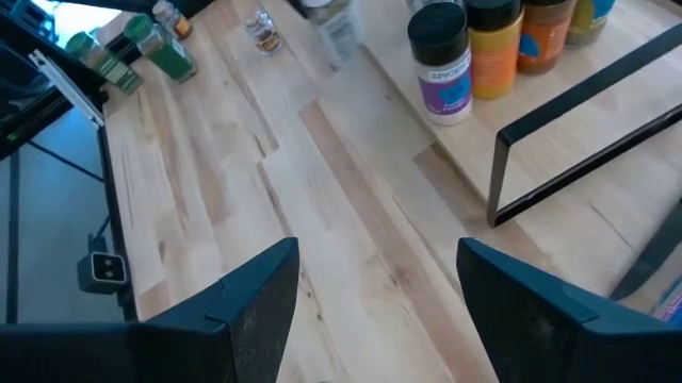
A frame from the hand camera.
[request] If the green jar at column 160, row 47 slid steadily rightward across the picture while the bagel-seasoning jar at column 437, row 28 stayed put, would their side-to-side gap shrink at first?
[reply] yes
[request] Using a heat-style depth colormap where near is light and far is dark, would the bagel-seasoning jar at column 437, row 28 or the green jar at column 160, row 47 be the darker patch? Answer the green jar at column 160, row 47 or the bagel-seasoning jar at column 437, row 28.
[reply] the green jar
[request] Suppose the green jar at column 160, row 47 is pushed on its left side, camera view. Does it slide toward the bagel-seasoning jar at column 437, row 28?
[reply] yes
